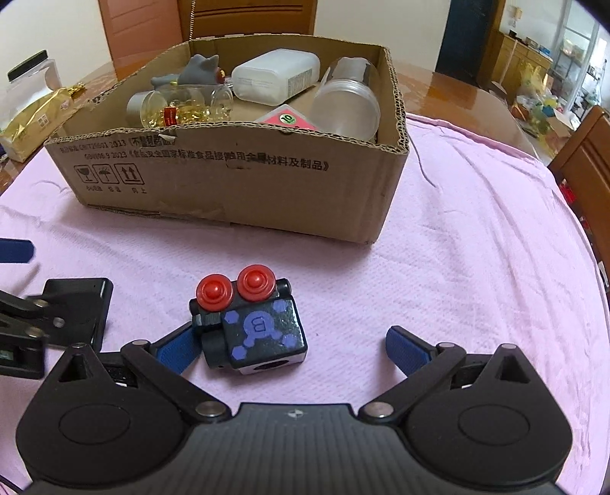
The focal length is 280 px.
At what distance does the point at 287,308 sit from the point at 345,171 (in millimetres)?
71

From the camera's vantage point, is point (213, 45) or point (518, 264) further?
point (213, 45)

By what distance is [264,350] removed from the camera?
12.0cm

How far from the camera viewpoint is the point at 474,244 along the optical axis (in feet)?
0.60

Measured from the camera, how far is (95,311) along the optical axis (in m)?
0.14

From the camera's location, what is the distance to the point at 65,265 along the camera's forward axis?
0.551ft

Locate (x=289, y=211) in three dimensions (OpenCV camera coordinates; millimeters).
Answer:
(-4, -29, 162)

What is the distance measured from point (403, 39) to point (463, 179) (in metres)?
1.86

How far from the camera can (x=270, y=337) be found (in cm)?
12.3

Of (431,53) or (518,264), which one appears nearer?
(518,264)

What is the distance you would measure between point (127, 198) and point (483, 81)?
3939mm

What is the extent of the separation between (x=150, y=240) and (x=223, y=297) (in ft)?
0.30

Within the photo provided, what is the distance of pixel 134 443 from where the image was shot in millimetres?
40

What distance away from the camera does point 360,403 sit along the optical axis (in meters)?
0.13

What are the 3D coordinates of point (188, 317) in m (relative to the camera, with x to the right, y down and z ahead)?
(-0.062, 0.033, 0.154)

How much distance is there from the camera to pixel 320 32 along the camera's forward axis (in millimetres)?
1446

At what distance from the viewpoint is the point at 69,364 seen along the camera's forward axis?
2.52 inches

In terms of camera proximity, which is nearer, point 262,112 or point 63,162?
point 63,162

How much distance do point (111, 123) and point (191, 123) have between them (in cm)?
15.9

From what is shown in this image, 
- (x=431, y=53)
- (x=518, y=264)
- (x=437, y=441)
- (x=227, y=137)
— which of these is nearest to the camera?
(x=437, y=441)

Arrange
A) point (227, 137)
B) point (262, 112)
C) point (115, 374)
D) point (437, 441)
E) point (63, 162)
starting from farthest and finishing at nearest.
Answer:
point (262, 112), point (63, 162), point (227, 137), point (115, 374), point (437, 441)

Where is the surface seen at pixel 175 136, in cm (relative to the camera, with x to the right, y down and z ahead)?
(-6.3, -6.4, 12.7)

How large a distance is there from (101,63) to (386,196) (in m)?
1.66
